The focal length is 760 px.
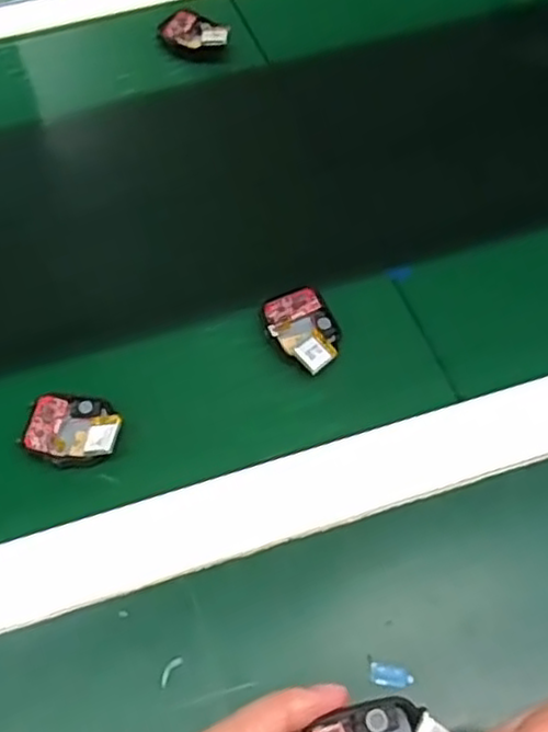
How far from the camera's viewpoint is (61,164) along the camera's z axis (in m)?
0.529

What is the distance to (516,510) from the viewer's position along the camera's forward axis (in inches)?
14.62

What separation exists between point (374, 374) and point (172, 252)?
18.7cm

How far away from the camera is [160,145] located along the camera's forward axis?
0.533m

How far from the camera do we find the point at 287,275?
53.9 centimetres

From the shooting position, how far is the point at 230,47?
21.95 inches

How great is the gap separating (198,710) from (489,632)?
13.3 centimetres

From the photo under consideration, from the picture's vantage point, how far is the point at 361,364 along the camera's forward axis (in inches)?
16.59

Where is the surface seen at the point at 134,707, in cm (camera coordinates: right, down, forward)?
(-6.0, 14.6, 32.5)

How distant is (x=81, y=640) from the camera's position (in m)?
0.335

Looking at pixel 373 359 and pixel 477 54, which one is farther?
pixel 477 54

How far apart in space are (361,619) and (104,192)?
33.8cm

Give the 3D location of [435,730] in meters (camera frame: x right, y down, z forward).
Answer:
(0.054, 0.123, 0.261)

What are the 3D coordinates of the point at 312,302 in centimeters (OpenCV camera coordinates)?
(2.2, -3.6, 42.9)

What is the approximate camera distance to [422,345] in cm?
42.7

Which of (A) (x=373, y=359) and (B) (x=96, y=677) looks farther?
(A) (x=373, y=359)

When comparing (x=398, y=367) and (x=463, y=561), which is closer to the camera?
(x=463, y=561)

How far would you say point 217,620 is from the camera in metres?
0.344

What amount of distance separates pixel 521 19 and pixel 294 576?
3.918 ft

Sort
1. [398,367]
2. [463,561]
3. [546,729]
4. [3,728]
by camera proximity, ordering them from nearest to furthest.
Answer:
[546,729] → [3,728] → [463,561] → [398,367]

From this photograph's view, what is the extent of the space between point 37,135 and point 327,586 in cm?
37.6

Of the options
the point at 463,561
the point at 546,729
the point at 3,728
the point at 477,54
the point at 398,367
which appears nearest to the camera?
the point at 546,729

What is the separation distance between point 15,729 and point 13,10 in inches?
20.04
